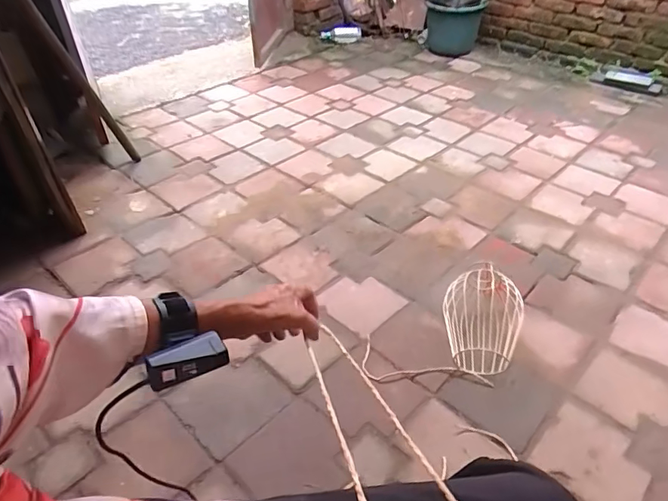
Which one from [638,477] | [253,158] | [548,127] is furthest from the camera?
[548,127]

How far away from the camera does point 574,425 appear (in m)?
0.99

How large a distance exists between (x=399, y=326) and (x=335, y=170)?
32.47 inches

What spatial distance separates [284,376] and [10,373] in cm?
79.4

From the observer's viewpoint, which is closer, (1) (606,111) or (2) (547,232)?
(2) (547,232)

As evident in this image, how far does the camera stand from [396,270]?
1359 mm

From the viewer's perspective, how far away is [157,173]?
179.8 cm

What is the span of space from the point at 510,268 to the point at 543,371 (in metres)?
0.37

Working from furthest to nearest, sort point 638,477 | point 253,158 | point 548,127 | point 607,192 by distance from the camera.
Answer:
point 548,127 → point 253,158 → point 607,192 → point 638,477

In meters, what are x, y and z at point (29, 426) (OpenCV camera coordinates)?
(-0.234, 0.136, 0.365)

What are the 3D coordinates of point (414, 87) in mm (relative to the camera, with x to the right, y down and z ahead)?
(428, -869, 2507)

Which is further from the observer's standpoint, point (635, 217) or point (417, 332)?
point (635, 217)

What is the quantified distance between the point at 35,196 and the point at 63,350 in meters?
1.36

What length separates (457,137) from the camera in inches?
80.29

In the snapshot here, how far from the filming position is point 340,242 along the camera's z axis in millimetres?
1442

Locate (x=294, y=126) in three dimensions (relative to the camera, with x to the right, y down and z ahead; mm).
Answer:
(-175, -556, 2108)

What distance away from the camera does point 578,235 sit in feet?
4.85

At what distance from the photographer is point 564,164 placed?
6.004 ft

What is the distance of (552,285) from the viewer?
1323 mm

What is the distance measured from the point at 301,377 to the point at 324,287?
0.30 meters

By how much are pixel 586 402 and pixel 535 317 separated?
0.25m

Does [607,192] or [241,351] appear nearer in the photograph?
[241,351]

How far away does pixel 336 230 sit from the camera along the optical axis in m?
1.49
